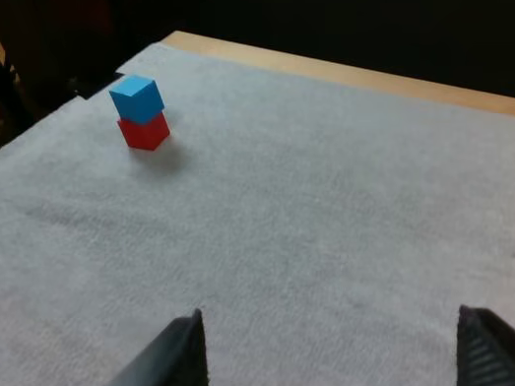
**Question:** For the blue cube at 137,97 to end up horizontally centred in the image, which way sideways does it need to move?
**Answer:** right

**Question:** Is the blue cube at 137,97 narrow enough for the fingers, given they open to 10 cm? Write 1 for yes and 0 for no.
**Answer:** 1

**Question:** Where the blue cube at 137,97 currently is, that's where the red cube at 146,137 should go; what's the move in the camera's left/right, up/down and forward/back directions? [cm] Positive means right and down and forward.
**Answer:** +0, -4, -3

